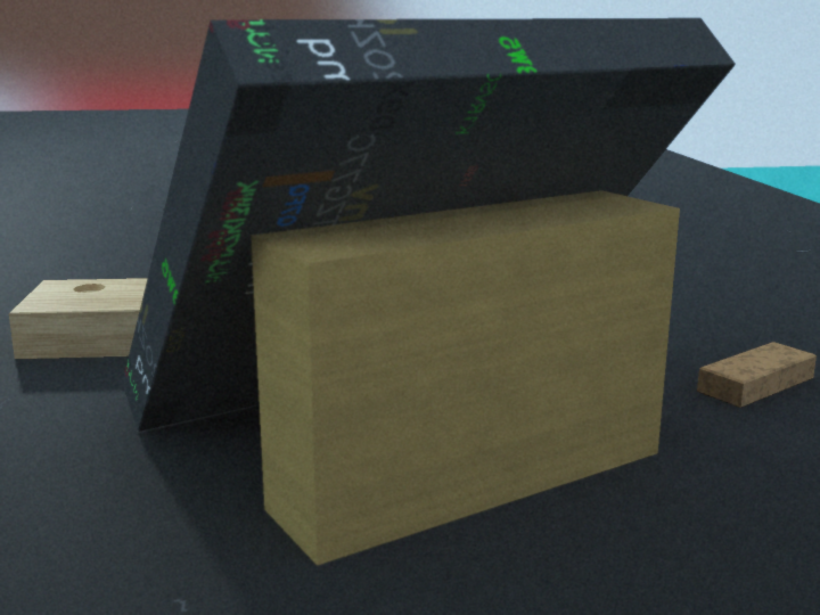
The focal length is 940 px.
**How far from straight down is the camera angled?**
72 deg.

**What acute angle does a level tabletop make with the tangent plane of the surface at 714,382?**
90 deg.

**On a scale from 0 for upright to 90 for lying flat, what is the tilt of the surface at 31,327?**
0 deg.

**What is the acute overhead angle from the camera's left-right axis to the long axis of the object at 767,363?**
37 deg.

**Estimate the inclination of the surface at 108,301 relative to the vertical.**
90 deg.

